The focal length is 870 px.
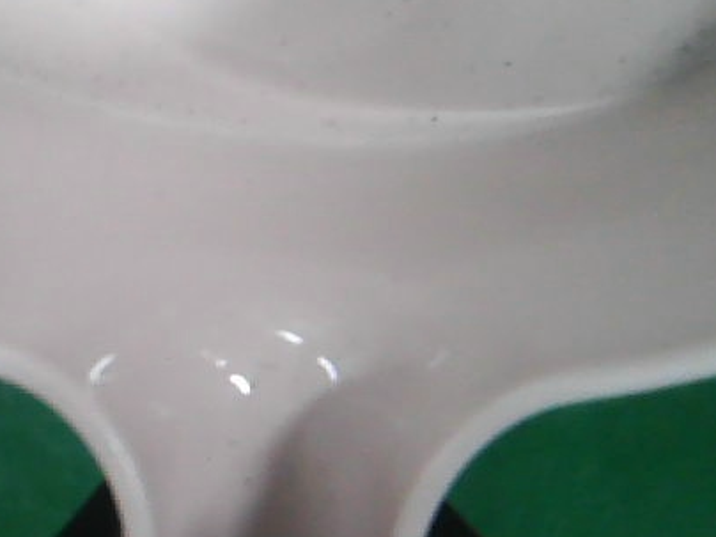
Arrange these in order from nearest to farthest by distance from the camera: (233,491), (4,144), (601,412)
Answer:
(233,491), (4,144), (601,412)

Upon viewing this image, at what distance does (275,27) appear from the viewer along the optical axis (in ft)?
0.45

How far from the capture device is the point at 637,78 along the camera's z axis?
0.14m

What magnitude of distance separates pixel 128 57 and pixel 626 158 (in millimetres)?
79

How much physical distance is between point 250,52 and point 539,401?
0.255 feet

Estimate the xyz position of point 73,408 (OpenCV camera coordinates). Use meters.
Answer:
(-0.039, 0.019, 0.117)

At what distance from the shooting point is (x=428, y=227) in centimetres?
12.8

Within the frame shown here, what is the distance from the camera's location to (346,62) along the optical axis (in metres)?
0.14

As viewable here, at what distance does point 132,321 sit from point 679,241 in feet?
0.24

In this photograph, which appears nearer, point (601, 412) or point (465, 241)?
point (465, 241)

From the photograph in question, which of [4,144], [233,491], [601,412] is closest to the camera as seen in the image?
[233,491]

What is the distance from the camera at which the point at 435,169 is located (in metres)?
0.14

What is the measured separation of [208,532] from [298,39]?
76 mm

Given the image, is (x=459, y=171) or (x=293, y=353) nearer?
(x=293, y=353)

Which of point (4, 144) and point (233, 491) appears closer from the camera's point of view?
point (233, 491)

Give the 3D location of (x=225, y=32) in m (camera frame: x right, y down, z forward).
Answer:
(-0.020, -0.036, 0.135)

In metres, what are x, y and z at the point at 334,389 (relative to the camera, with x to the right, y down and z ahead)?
(-0.003, 0.016, 0.113)

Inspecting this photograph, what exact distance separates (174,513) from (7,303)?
35 mm

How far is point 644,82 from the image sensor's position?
14.5 cm

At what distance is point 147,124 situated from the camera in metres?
0.14

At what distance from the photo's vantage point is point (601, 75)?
14.3cm

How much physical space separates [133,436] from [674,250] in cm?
7.4

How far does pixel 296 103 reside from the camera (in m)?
0.14
